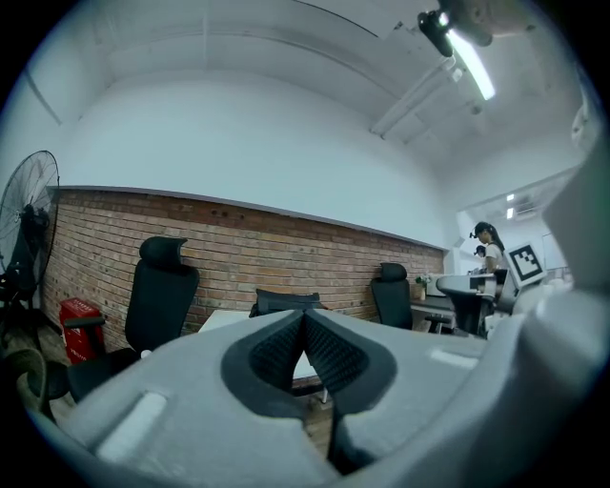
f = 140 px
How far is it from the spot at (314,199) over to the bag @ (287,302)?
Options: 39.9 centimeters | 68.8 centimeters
68.8 centimeters
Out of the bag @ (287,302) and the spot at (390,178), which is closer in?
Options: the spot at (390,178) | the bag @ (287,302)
the bag @ (287,302)
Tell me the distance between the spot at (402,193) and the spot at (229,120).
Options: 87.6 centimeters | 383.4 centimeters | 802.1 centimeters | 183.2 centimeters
183.2 centimeters
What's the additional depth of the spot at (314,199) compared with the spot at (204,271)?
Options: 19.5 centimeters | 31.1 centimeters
19.5 centimeters
